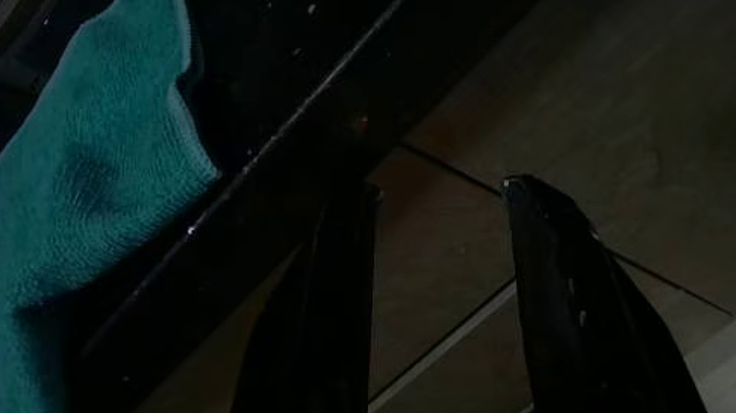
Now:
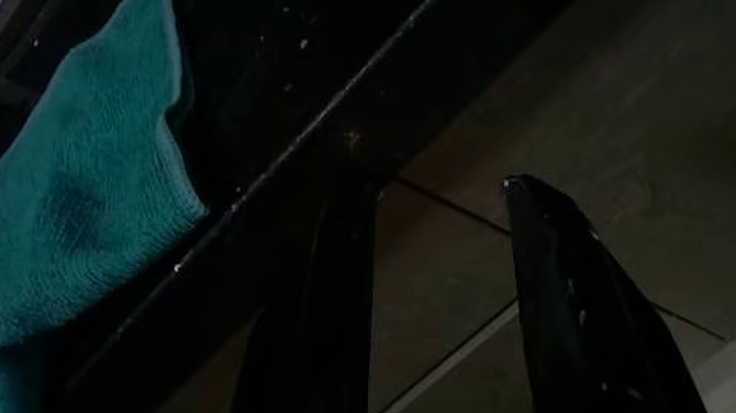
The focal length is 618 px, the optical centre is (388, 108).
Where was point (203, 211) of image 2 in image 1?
[216, 173]
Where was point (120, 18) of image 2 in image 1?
out of view
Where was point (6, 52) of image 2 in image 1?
[16, 33]
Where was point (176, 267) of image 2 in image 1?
[189, 229]
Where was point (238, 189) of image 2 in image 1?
[249, 152]
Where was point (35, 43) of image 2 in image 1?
[46, 21]
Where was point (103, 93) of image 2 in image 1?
[114, 65]
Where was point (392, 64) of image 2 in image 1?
[399, 24]
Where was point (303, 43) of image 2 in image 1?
[311, 8]
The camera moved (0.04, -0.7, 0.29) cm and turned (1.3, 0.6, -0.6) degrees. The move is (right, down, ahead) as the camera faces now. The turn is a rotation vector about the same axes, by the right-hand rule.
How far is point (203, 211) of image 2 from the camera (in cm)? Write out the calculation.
Same point in image 1: (216, 173)
Lens distortion: small
Without the rotation = (216, 173) rotated by (-1.3, -0.6, 0.6) degrees = (208, 186)
Shift in y = 186 − 211 = -25 px
Pixels from centre = 186 − 108 = 78 px
Depth = (focal length × move down − pixels from centre × move ahead) ÷ shift = (618 × (-0.7) − 78 × 0.29) ÷ (-25) = (-432.6 − 22.62) ÷ (-25) = -455.22 ÷ (-25) = 18.2 cm
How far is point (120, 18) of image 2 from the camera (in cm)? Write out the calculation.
Same point in image 1: out of view, so can't triangulate
Depth by eye ≈ 28.0 cm
